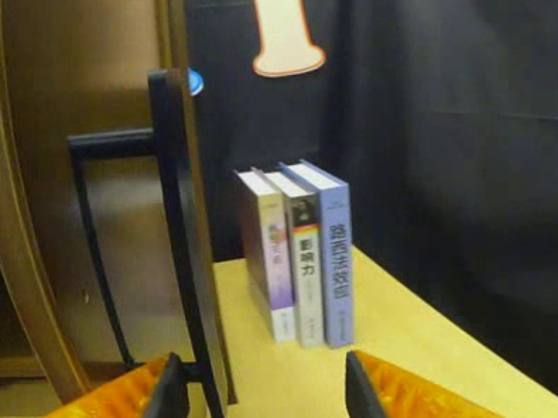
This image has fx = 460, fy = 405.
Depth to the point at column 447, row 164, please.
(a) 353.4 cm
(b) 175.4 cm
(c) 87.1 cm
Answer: c
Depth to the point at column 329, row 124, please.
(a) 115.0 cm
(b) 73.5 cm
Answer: a
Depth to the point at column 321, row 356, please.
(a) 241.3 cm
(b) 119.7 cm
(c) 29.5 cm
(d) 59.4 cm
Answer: d
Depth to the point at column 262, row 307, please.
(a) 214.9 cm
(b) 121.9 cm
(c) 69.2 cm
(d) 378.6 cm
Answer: c
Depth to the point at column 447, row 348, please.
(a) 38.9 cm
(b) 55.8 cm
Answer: b
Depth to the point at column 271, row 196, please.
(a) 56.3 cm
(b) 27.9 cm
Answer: a
